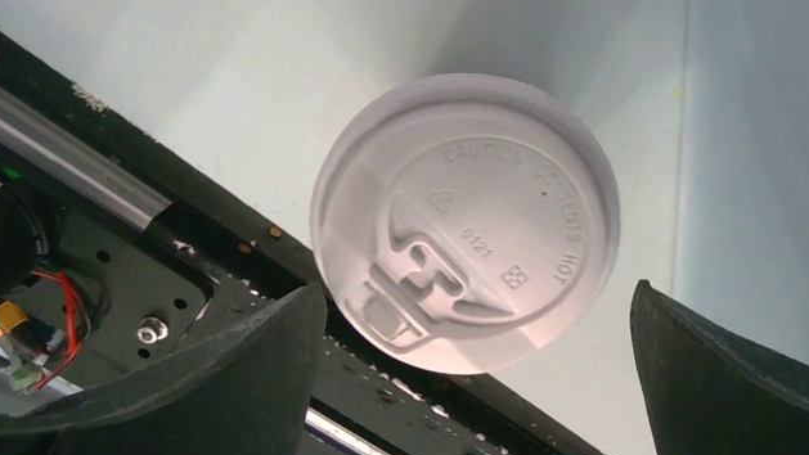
* **the white lid at (467, 216) observed depth:** 14.9 cm
* **width across the white lid at (467, 216):** 8.4 cm
